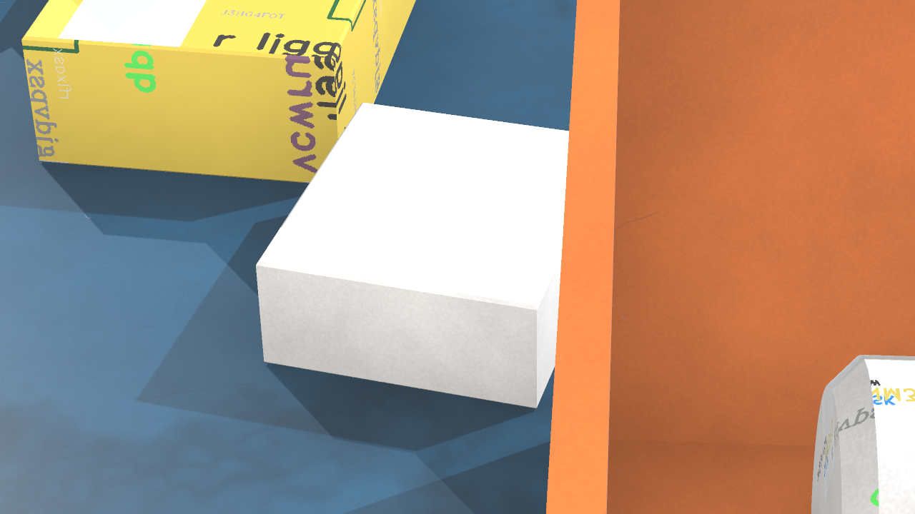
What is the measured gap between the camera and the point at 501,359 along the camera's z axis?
0.533 m

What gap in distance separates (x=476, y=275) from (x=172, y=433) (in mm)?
82

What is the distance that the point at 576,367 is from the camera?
10.78 inches

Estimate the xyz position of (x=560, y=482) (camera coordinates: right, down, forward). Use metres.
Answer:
(0.012, 0.026, 0.256)

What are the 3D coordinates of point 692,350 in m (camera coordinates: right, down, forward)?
(0.054, 0.021, 0.508)

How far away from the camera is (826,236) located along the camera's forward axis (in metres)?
0.488

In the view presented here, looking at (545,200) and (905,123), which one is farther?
(545,200)

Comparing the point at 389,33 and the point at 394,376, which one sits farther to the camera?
the point at 389,33

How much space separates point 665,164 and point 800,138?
0.029 meters

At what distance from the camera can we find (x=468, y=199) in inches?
22.06

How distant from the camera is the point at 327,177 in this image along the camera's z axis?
1.870ft

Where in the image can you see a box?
(424,257)

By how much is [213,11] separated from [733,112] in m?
0.202

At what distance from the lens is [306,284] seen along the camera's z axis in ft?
1.766

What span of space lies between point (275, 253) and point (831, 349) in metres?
0.136

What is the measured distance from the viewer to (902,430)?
409mm

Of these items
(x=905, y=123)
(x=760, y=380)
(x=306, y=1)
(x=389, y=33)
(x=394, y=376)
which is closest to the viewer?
(x=905, y=123)

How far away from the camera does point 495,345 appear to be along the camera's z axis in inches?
20.92
